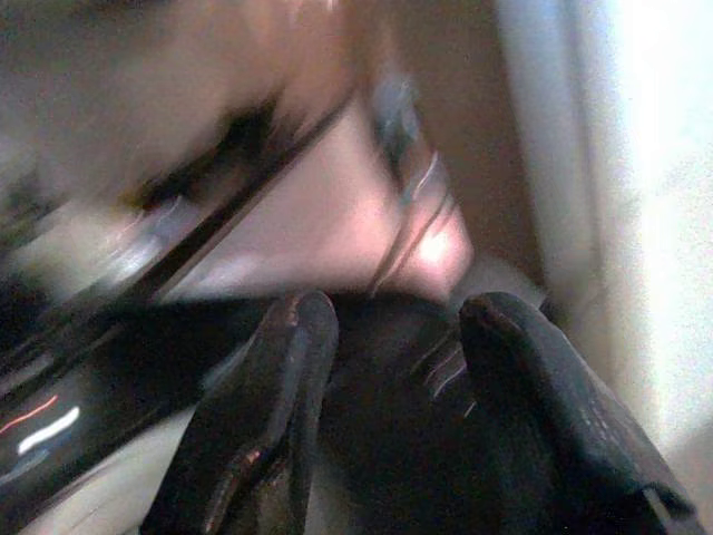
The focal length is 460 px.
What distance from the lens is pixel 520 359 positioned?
0.237 feet

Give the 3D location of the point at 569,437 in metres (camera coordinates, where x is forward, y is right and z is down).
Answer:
(0.060, 0.028, 0.023)

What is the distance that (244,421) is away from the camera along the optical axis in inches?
2.47

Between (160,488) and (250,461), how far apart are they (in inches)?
0.46

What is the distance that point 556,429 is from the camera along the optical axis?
6.2cm

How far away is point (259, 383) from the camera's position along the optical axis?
67 mm

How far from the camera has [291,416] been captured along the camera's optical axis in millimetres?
64

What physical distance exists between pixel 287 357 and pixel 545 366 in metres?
0.039

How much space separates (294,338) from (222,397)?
0.014 metres

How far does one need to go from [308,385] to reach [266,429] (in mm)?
12

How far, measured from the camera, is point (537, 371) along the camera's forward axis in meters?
0.068

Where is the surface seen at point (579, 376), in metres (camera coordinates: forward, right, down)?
(0.067, 0.032, 0.016)

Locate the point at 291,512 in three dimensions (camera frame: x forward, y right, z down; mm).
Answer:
(64, -10, 35)

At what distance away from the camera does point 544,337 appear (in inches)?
2.89

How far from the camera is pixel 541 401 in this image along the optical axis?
0.214 feet

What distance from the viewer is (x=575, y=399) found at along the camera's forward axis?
63 mm
